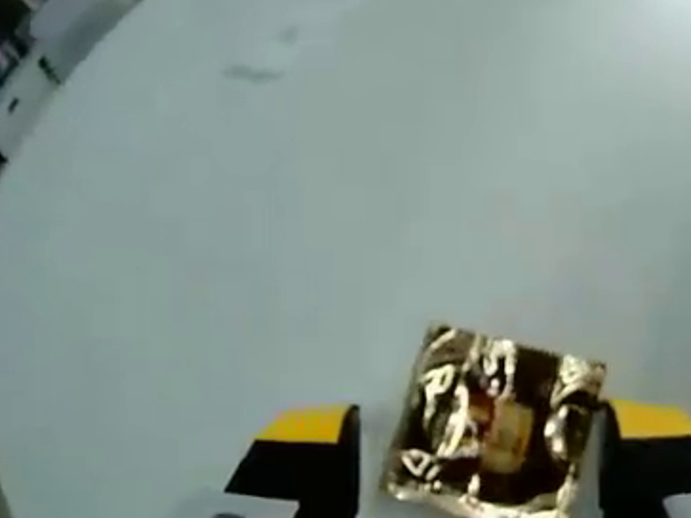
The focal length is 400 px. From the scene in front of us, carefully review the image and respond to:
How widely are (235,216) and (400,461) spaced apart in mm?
141

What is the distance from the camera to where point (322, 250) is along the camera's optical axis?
0.173m

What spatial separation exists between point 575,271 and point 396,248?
70 mm

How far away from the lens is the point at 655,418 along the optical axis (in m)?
0.069

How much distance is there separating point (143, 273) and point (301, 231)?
0.107 meters

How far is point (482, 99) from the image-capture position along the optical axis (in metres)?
0.177

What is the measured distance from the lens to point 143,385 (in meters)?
0.183

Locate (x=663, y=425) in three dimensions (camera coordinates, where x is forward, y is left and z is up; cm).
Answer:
(6.6, -6.9, -4.1)

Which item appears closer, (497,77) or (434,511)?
(434,511)

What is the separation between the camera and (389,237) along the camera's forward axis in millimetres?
163

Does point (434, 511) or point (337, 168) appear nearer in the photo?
point (434, 511)

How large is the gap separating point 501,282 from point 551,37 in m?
0.151

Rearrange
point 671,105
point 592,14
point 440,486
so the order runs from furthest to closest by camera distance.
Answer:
point 592,14 > point 671,105 > point 440,486

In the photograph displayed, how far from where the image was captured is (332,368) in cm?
14.9

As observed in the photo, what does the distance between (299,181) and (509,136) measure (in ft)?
0.332

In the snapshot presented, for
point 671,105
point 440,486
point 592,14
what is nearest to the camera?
point 440,486

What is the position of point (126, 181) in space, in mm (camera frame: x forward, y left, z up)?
(267, 168, 52)

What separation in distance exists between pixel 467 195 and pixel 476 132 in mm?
35

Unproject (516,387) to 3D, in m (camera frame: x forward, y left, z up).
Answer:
(0.107, -0.048, -0.039)

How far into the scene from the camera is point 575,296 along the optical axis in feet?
0.409

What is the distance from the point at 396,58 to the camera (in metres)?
0.213

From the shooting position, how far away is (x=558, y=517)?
0.087m

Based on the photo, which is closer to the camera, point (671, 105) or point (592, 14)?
point (671, 105)
